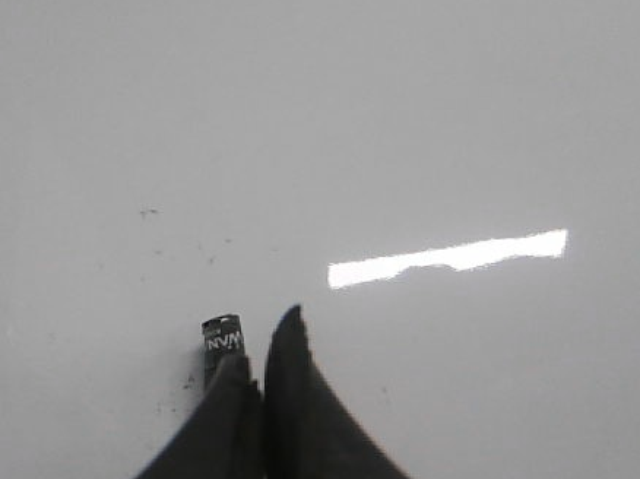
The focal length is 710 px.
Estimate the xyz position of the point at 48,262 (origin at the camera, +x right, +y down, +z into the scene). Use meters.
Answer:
(-0.146, 0.012, 0.377)

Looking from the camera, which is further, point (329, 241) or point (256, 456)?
point (329, 241)

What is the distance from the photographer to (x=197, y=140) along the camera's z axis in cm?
38.8

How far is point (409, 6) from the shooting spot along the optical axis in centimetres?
40.3

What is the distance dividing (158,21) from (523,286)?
0.246 metres

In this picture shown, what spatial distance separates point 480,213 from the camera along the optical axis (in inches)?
15.35

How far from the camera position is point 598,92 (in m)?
0.400

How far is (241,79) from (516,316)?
0.638 feet

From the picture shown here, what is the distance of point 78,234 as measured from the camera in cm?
37.9

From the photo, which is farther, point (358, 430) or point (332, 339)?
point (332, 339)

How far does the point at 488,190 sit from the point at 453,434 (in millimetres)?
130

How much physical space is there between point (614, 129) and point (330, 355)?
0.194m

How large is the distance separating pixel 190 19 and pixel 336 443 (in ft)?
1.143

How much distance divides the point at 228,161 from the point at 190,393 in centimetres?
12.6

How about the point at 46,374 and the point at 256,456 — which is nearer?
the point at 256,456

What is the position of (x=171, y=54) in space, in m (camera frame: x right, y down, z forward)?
(-0.082, -0.103, 0.394)

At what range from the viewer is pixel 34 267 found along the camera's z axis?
0.376 m

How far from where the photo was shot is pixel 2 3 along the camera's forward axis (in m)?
0.394

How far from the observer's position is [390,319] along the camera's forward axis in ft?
1.254

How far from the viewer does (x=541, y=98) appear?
0.398m

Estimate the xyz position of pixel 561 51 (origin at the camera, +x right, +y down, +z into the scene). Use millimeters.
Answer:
(131, -102, 403)
